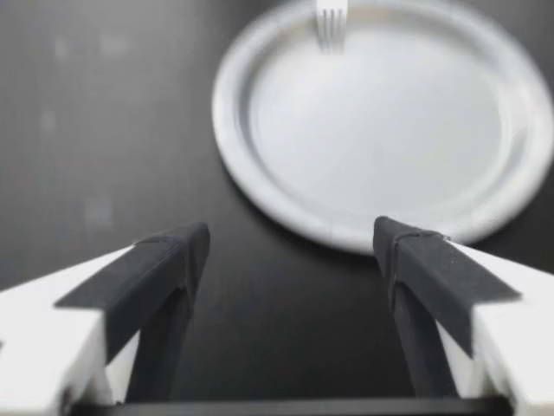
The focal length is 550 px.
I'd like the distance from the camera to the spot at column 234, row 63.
36.0 cm
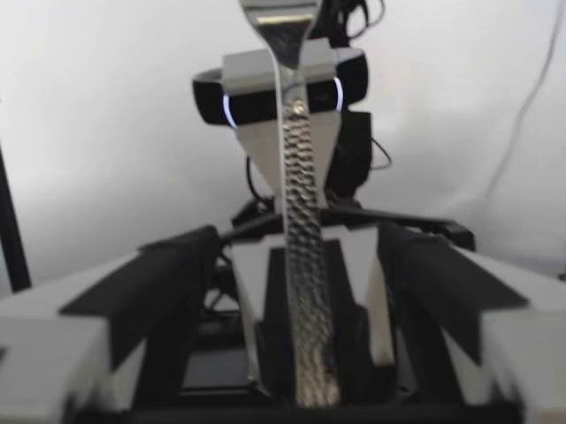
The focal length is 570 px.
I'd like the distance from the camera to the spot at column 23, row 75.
79.8 cm
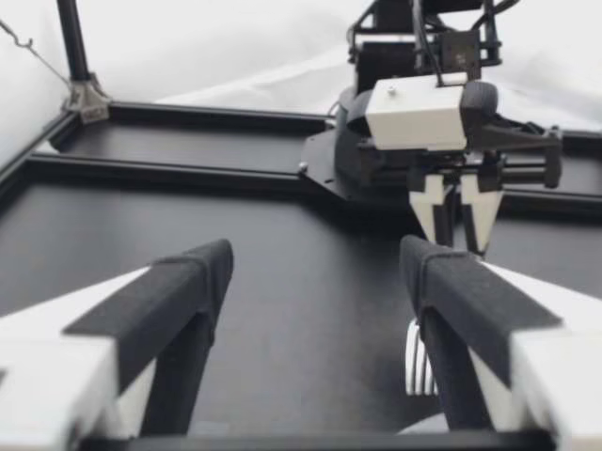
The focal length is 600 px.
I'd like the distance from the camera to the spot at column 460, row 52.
41.9 cm
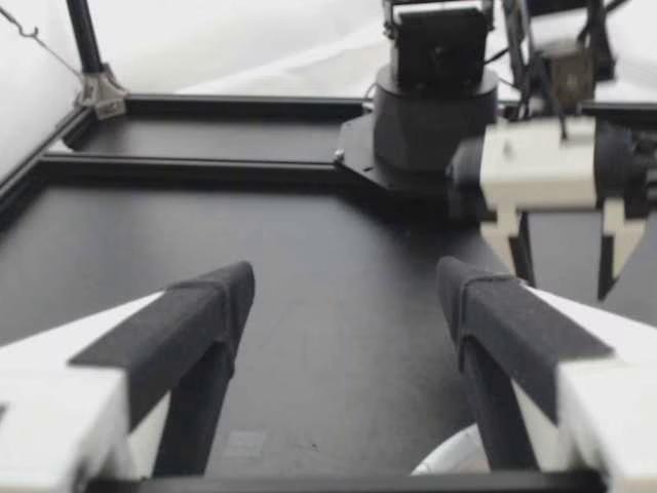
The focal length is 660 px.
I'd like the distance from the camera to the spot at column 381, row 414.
42.1 cm
